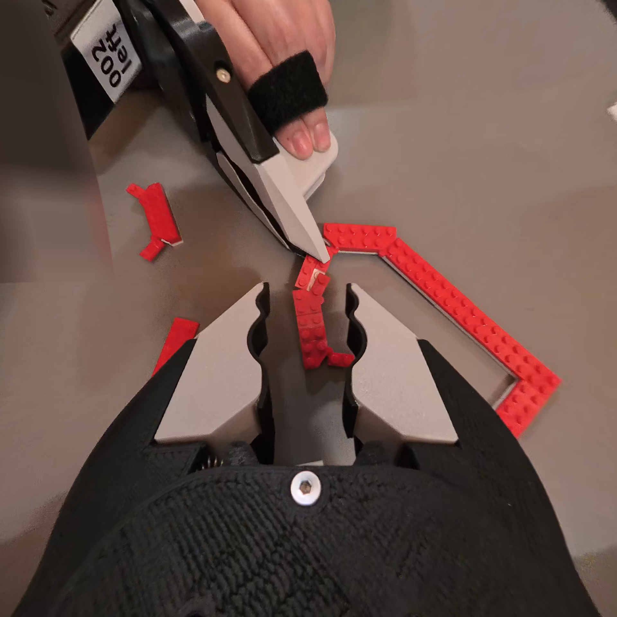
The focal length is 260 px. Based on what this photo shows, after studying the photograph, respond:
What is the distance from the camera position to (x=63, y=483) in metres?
0.147

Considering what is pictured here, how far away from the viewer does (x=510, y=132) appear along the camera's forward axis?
0.206 metres

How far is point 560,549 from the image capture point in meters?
0.045

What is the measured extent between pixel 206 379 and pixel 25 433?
166mm

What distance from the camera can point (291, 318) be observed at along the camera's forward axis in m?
0.171

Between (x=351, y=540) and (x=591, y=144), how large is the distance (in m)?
0.313

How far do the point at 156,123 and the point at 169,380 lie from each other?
0.238m

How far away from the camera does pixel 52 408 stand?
0.158 meters

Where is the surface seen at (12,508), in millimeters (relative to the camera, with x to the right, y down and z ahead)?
(-165, 111, 144)

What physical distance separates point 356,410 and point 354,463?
0.014 m

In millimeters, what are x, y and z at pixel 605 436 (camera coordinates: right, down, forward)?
(172, 74, 150)

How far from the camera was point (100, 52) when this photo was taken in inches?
5.25

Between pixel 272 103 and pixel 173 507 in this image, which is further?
pixel 272 103

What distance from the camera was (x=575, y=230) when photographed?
0.184 metres

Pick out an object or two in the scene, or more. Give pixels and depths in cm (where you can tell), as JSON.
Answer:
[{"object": "loose red piece assembly", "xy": [156, 217], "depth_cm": 18.1}, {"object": "red plate", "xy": [177, 340]}]

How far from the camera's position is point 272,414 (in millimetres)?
155

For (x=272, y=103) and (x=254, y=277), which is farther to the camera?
(x=254, y=277)

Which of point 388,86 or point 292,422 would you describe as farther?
point 388,86
